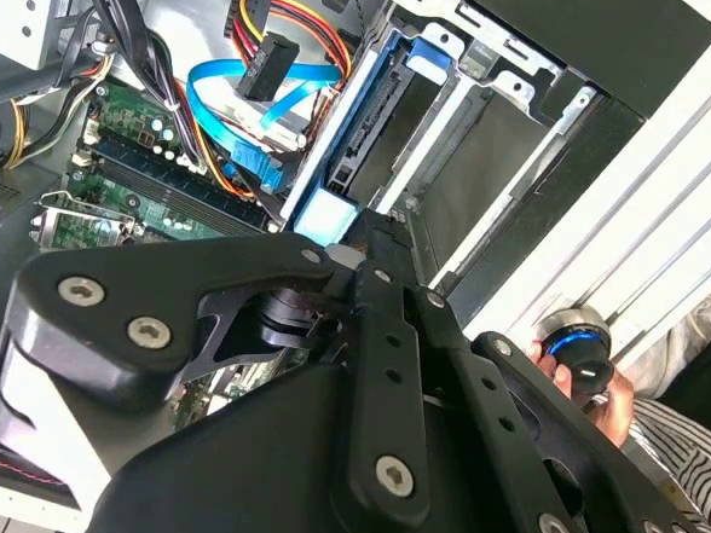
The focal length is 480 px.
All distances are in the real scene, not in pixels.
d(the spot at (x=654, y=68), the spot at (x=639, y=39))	13 millimetres.
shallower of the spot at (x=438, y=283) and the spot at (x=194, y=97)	The spot at (x=194, y=97).
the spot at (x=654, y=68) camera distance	176 millimetres.
